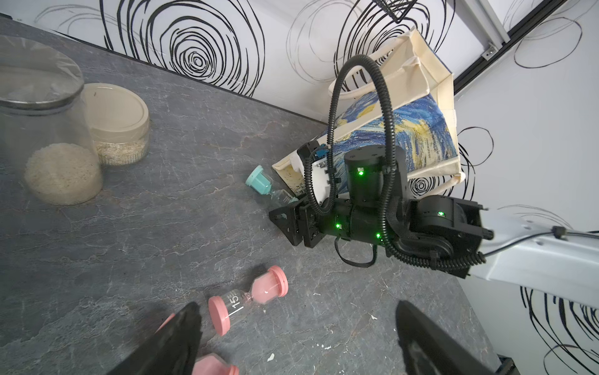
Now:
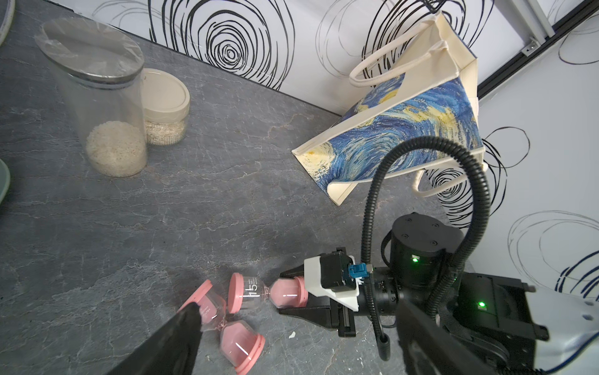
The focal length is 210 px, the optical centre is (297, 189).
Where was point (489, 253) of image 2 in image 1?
hidden
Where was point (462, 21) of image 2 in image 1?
[427, 27]
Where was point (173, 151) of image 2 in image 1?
[134, 170]
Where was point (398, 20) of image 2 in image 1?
[366, 26]
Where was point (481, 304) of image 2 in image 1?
moved
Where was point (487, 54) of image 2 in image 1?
[452, 59]
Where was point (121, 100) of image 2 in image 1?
[60, 124]
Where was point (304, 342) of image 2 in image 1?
[283, 364]
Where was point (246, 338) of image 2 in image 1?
[219, 371]
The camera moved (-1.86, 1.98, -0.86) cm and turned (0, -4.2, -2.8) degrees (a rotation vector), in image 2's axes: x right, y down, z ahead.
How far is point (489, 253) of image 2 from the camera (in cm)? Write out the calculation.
Match in image 1: hidden, so can't triangulate
Estimated depth ≈ 65.0 cm
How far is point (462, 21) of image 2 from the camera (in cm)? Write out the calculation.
Match in image 1: (427, 27)
Lens distortion: small, but non-square pixels can throw off triangulation
Estimated depth ≈ 53.3 cm
